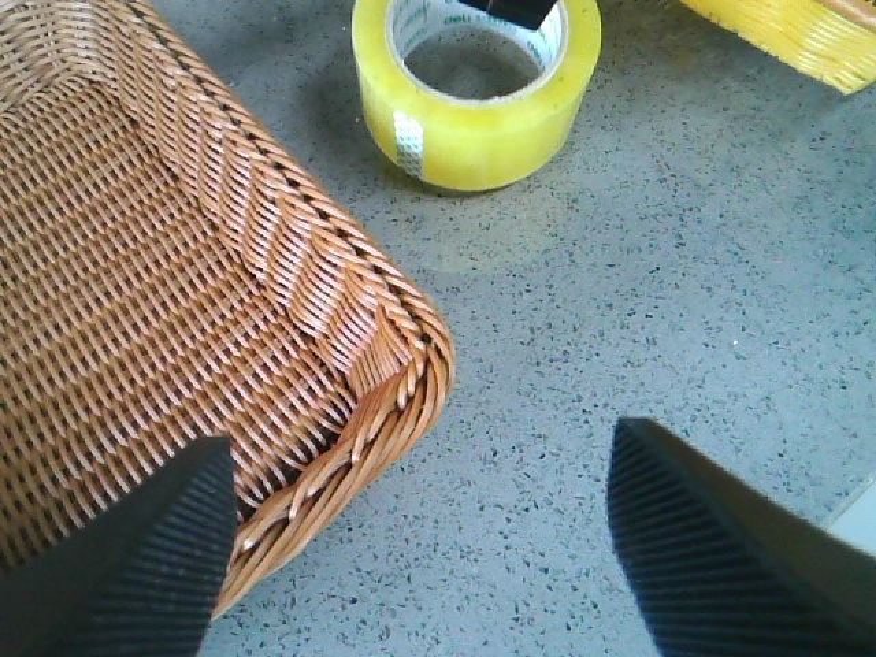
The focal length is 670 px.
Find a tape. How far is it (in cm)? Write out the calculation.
Location: (471, 138)
Edge pixels: (360, 96), (583, 96)
Apparent size = 583 - 360 = 223 px
Actual size ≈ 10.0 cm
Depth = focal length * actual size / apparent size = 670 * 10.0 / 223 = 30.0 cm
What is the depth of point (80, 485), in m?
0.271
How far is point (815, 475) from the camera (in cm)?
26.6
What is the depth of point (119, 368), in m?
0.294
